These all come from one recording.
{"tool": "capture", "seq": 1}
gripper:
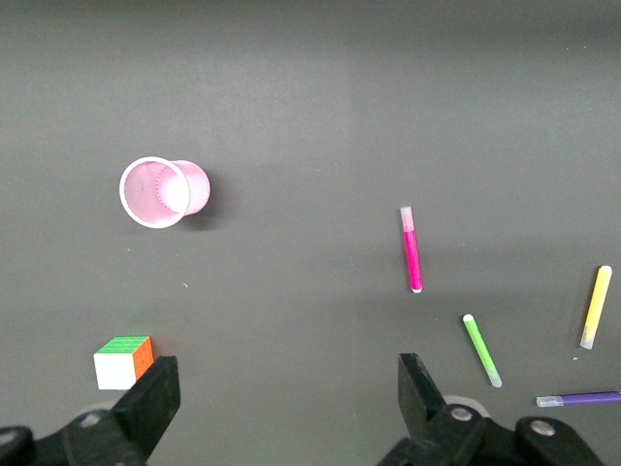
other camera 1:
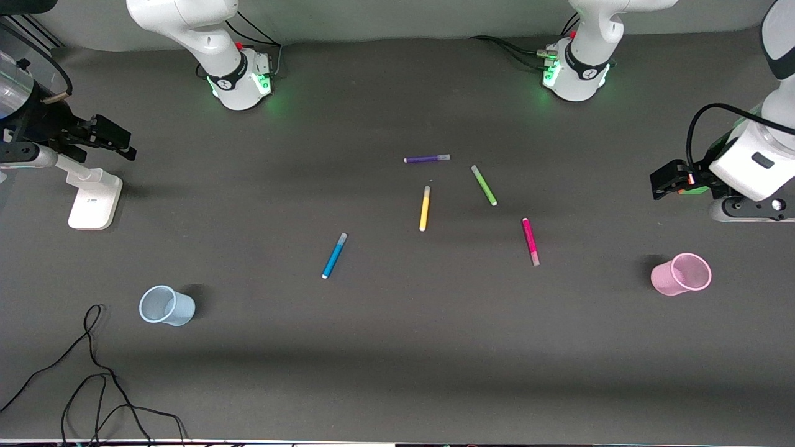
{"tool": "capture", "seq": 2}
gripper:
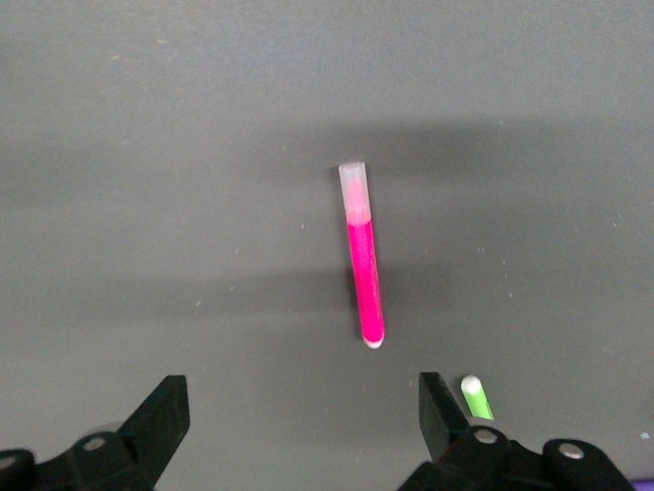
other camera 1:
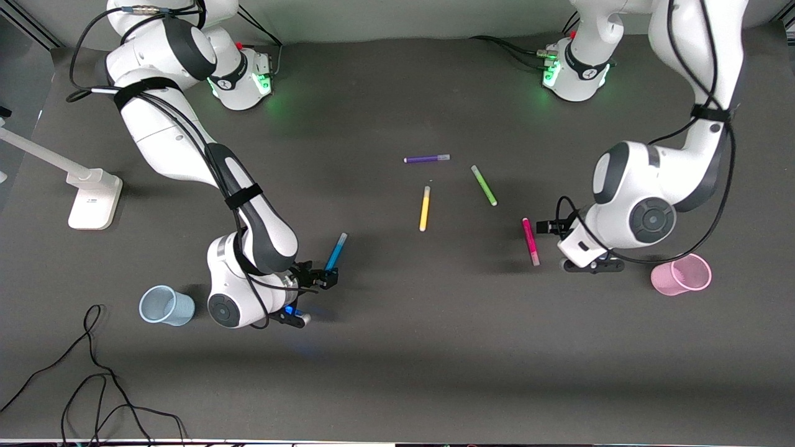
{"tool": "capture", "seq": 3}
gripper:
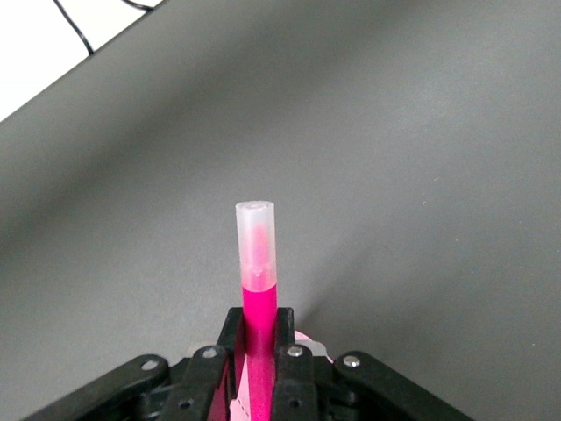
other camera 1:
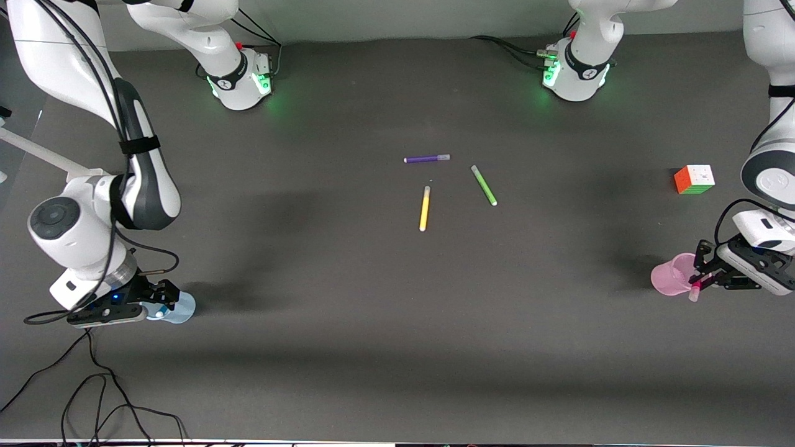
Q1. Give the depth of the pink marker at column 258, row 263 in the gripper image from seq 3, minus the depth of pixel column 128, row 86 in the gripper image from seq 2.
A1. -76 mm

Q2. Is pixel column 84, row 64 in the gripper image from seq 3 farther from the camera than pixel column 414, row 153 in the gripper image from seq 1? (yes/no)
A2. no

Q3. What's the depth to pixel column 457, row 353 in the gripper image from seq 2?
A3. about 299 mm

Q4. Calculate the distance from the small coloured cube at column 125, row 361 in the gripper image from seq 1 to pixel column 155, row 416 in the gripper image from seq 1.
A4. about 504 mm

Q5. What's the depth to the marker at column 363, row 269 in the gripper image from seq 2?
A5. about 255 mm

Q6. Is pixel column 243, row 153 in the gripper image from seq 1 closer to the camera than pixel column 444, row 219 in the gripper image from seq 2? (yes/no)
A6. no

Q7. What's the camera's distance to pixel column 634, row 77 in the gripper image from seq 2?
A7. about 217 mm

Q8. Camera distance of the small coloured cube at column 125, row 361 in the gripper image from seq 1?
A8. about 561 mm

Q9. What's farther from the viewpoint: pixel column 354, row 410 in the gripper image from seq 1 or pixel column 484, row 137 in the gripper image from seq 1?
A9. pixel column 354, row 410 in the gripper image from seq 1

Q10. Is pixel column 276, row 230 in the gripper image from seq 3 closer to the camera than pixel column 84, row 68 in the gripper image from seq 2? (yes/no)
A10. no

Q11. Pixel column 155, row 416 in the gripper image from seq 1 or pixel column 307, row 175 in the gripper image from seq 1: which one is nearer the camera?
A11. pixel column 155, row 416 in the gripper image from seq 1

